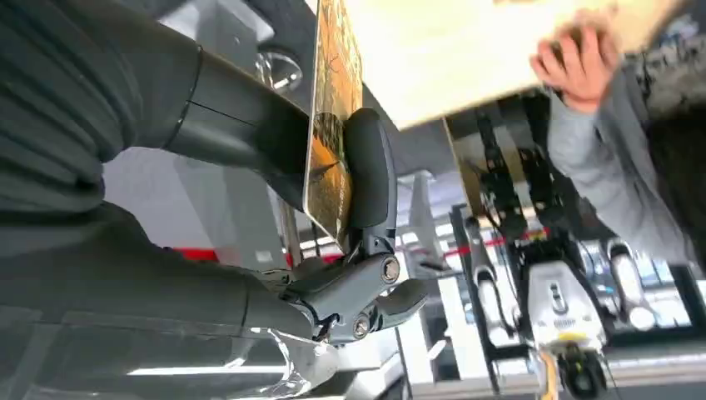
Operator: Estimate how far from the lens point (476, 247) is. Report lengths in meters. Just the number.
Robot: 1.85
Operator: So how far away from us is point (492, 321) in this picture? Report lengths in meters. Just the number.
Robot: 1.74
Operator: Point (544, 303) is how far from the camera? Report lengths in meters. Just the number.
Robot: 1.60
